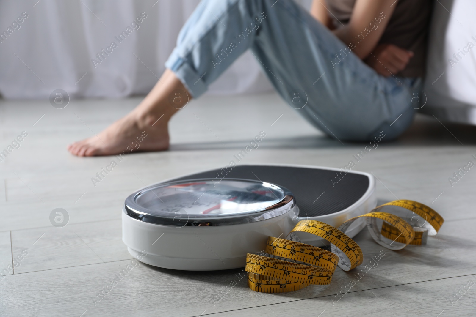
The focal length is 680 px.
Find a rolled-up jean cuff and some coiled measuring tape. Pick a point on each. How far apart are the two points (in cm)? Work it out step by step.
Rolled-up jean cuff: at (186, 74), depth ≈ 157.2 cm
Coiled measuring tape: at (344, 249), depth ≈ 92.2 cm
Difference in the image plane ≈ 41.1 cm
Depth difference = 157.2 - 92.2 = 65.0 cm
Distance = √(difference in the image plane² + depth difference²) = √(41.1² + 65.0²) = 76.9 cm
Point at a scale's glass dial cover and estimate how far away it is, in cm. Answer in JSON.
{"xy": [208, 203], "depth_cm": 97.1}
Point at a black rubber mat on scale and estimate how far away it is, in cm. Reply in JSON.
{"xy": [303, 185], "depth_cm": 115.8}
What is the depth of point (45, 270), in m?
0.944
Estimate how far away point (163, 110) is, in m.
1.670
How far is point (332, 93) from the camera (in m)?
1.701
